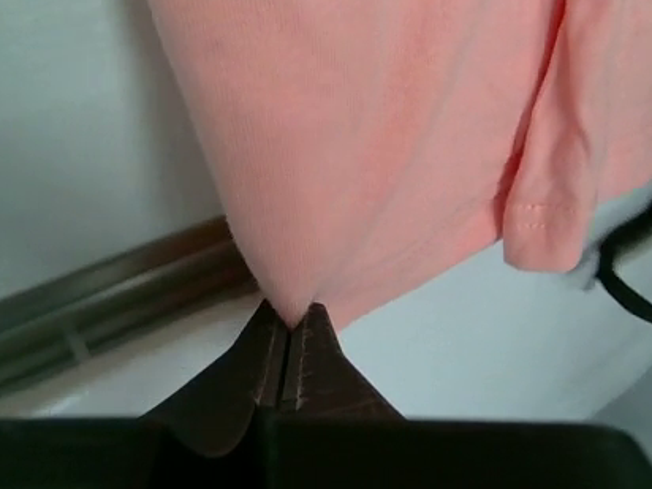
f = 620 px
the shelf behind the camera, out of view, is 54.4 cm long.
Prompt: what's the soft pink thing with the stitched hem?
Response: a piece of clothing, probably a t-shirt

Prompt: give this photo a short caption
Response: gripper pinching a garment's corner

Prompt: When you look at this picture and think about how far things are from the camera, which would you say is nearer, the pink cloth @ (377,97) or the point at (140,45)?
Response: The point at (140,45)

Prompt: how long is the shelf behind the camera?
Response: it's 54.4 cm long.

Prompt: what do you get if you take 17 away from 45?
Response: 28

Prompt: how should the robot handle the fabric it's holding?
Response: keep a firm pinch on the corner and lift slowly so it doesn't slip or snag.

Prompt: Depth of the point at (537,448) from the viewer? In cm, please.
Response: ~3.3 cm

